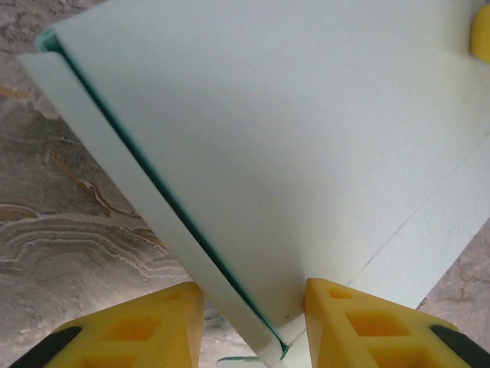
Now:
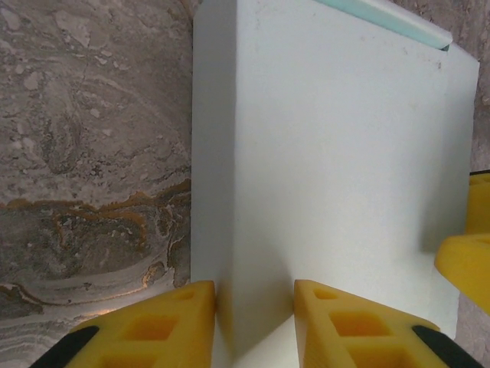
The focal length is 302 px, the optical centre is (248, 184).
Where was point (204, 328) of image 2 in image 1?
on the gripper
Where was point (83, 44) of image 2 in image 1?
out of view
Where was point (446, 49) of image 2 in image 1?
out of view
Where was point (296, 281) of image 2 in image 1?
on the gripper
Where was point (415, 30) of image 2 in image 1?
out of view
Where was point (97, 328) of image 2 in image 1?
on the gripper
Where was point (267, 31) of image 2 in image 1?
out of view
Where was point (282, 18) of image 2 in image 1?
out of view
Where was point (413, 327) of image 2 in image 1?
on the gripper
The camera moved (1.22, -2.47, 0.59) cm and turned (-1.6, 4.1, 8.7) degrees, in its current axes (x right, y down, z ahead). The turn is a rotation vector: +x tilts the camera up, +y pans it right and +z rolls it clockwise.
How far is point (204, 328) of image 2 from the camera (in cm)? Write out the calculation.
Match in image 1: it moves with the camera, so can't triangulate
Estimated depth: about 7.5 cm
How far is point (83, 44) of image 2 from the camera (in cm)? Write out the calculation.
Match in image 1: out of view, so can't triangulate
Estimated depth: about 9.4 cm
